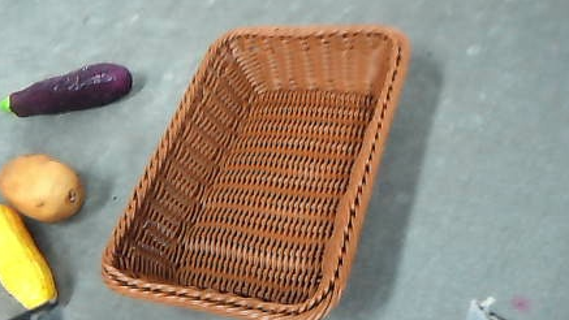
Where would the yellow corn cob land, bottom or top, once the image is given a quarter-turn clockwise? Top.
Tearing strips off a print of this image starting at its top, which of the purple eggplant or the yellow corn cob is torn away first? The purple eggplant.
If both were equally far from the lens, would the orange-brown potato block more of the view behind it than the brown woven basket at (240, 221)? No.
If the goal is to get the orange-brown potato nearer the photo's vertical midline, should I tap its left or right side? Left.
If a pan meant to centre the purple eggplant went the wrong way, which edge of the view would the purple eggplant drift toward, left or right? Left.
Which way should the camera pan to bring the orange-brown potato to the centre of the view, right or left? Left.
